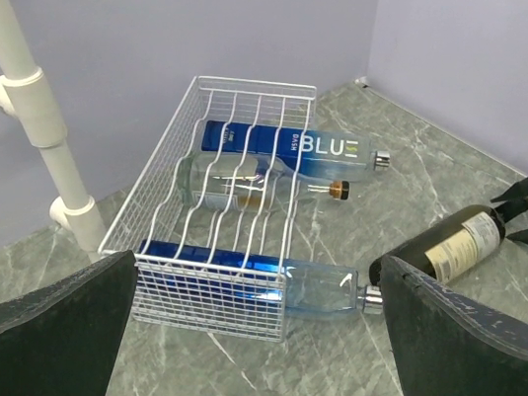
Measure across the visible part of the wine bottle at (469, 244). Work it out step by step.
Actual size: about 7.0 cm
Opposite edges: (452, 215), (479, 261)
Apparent size = sqrt((479 - 452)^2 + (261 - 215)^2) = 53 px
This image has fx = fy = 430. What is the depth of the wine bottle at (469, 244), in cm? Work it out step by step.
Distance = focal length * actual size / apparent size = 430 * 7.0 / 53 = 56.8 cm
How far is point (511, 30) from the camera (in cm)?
70.3
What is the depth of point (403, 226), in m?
0.671
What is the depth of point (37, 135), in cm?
37.9
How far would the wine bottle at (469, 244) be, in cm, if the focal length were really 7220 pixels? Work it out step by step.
Distance = focal length * actual size / apparent size = 7220 * 7.0 / 53 = 953.6 cm
